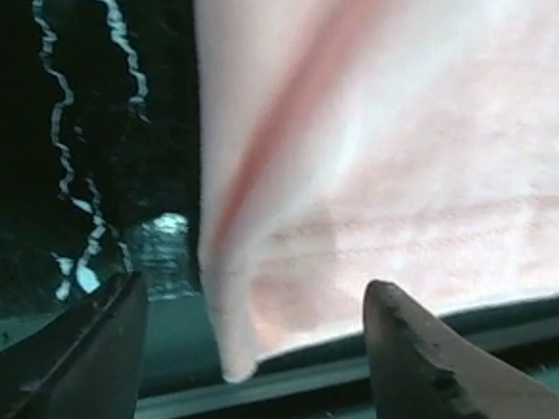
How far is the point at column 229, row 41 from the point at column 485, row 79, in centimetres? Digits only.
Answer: 6.1
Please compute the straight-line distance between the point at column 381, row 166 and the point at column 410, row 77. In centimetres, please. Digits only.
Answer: 2.1
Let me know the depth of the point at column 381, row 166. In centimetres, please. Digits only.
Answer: 16.9
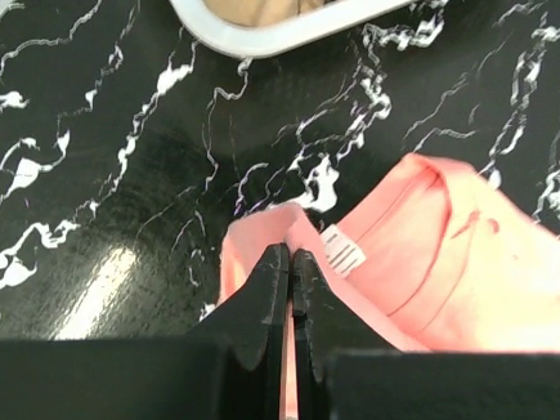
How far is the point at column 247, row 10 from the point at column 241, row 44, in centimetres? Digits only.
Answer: 9.3
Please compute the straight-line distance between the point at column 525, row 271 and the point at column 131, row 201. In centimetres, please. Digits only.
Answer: 27.5
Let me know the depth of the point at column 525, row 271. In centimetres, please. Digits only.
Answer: 34.9
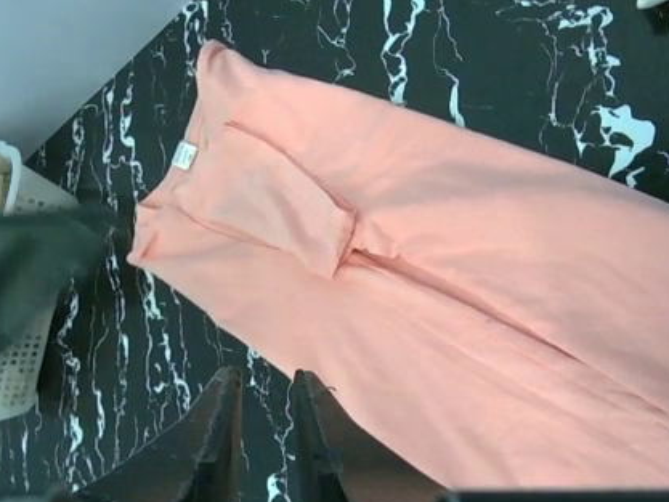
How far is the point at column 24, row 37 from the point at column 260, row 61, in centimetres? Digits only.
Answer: 28.9
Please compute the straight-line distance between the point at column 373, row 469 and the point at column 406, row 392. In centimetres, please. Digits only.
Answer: 34.8
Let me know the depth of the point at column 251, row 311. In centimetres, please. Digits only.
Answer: 52.9
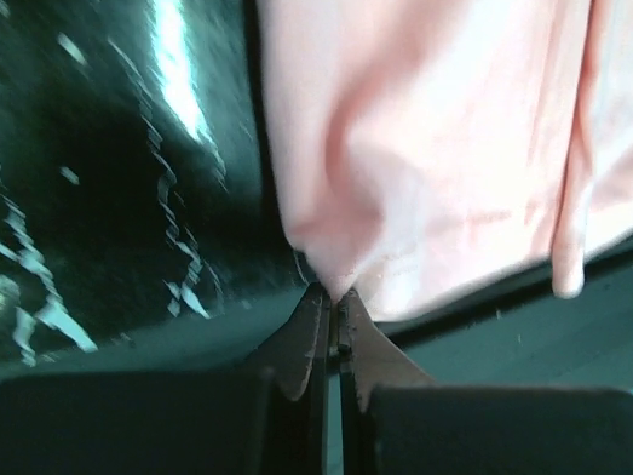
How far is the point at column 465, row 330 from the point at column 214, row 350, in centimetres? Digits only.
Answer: 11.9
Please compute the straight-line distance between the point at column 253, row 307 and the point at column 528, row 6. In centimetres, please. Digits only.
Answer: 14.1
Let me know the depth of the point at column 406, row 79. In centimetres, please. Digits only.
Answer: 15.0
